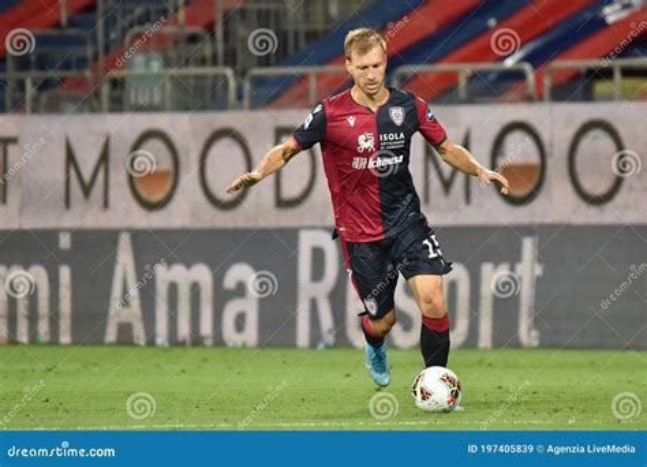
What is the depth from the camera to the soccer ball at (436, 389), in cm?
1115.6
